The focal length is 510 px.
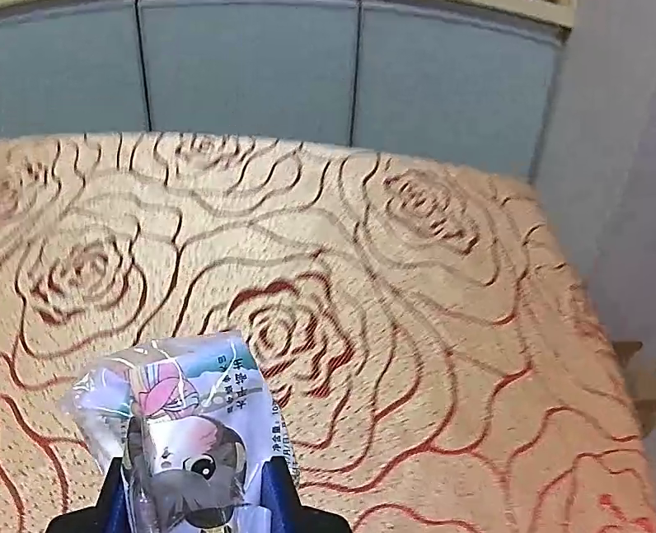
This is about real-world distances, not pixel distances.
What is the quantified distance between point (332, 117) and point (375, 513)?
816 mm

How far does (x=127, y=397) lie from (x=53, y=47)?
0.86m

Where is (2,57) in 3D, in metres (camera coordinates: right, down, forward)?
(-0.553, -0.415, 0.734)

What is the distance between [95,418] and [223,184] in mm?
202

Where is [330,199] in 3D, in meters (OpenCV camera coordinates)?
(0.002, -0.039, 0.294)

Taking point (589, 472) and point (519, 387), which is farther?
point (519, 387)

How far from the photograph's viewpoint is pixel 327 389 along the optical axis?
0.18 m

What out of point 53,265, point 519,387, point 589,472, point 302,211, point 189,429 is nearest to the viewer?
point 189,429

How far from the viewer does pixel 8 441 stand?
0.14 meters

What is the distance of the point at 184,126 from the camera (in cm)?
87.2

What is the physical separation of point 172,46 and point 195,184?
24.07 inches

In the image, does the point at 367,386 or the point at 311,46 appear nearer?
the point at 367,386

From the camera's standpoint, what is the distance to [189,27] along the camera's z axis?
76.3 centimetres

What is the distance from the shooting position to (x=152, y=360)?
0.13m

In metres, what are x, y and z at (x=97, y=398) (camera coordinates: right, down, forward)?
(-0.059, 0.033, 0.118)

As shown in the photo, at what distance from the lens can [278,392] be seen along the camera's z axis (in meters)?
0.18

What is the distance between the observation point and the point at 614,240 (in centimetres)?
74.9

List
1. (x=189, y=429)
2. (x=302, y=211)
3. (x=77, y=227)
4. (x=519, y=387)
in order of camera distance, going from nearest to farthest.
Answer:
(x=189, y=429) → (x=519, y=387) → (x=77, y=227) → (x=302, y=211)

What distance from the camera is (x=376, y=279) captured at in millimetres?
239

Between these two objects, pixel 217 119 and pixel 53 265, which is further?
pixel 217 119

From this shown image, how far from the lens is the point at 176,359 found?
0.13m

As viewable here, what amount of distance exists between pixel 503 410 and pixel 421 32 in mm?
769

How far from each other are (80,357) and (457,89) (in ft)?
2.77
